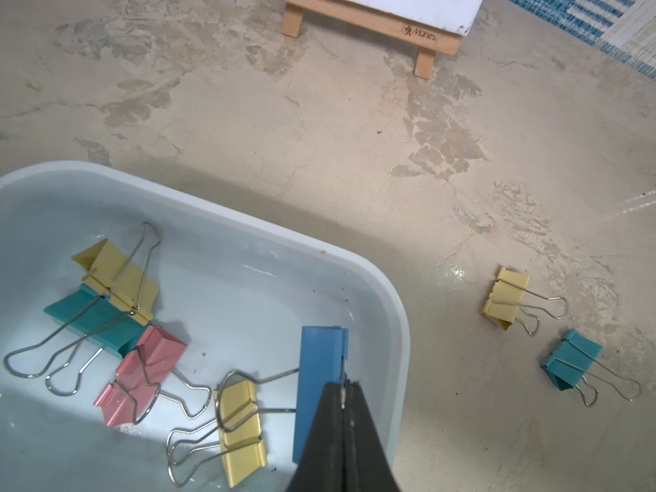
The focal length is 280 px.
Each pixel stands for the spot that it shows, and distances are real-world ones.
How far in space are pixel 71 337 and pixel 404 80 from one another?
37.9 cm

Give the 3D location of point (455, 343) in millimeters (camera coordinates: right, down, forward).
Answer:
(118, 83, 248)

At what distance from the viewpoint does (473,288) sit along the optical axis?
26.5 cm

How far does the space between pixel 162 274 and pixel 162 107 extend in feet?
0.507

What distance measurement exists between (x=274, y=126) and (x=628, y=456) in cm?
44.5

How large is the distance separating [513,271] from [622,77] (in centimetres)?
37.7

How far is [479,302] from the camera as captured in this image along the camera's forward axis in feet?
0.859

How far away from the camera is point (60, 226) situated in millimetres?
187

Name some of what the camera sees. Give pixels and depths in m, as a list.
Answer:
- blue clip (320, 365): 0.096 m
- storage box (398, 353): 0.162 m
- easel (370, 19): 0.267 m

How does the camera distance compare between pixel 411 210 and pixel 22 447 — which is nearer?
pixel 22 447

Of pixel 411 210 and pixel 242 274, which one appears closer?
pixel 242 274

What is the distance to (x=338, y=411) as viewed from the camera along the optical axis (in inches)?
3.13

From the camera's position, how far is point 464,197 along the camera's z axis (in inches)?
11.45

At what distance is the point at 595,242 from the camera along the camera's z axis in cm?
30.2

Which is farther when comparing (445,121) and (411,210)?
(445,121)

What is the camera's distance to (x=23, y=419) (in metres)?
0.175

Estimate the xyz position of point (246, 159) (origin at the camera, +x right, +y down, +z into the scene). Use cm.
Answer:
(-7.7, -7.7, 26.6)

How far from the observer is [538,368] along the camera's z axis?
0.253 meters
